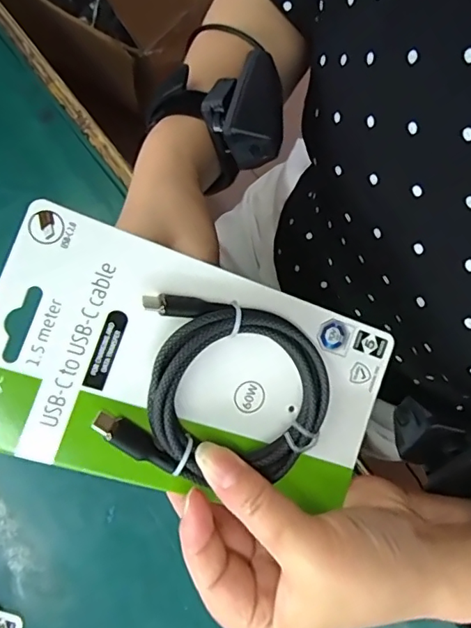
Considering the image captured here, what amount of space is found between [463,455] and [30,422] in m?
0.205

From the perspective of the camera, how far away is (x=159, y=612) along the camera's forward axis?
33.1 cm

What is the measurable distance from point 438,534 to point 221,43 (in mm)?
310

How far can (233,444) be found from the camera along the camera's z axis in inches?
9.37

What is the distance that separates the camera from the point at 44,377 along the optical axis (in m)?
0.210

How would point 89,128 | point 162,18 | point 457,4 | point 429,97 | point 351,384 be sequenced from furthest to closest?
point 162,18 > point 89,128 > point 351,384 > point 429,97 > point 457,4

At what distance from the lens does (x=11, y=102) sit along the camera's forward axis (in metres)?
0.397

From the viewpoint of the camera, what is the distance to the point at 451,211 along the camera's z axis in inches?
9.44

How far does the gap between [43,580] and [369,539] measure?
233 mm

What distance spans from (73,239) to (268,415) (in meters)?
0.118

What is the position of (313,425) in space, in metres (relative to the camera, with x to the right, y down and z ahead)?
(0.035, 0.050, 0.235)

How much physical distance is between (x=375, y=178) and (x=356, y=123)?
0.103 ft

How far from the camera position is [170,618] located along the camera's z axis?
1.088ft

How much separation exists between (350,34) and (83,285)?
195 mm

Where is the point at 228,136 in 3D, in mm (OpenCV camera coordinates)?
(-4, -99, 279)

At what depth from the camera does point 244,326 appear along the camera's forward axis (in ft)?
0.727

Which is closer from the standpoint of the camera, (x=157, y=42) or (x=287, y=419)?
(x=287, y=419)

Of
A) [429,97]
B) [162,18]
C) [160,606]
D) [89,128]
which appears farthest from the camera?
[162,18]

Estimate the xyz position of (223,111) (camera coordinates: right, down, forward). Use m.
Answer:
(-0.007, -0.116, 0.285)

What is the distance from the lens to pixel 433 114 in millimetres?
227

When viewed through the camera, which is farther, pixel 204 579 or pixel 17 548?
pixel 17 548

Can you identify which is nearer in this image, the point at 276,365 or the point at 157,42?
the point at 276,365

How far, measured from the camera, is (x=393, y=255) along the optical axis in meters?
0.283
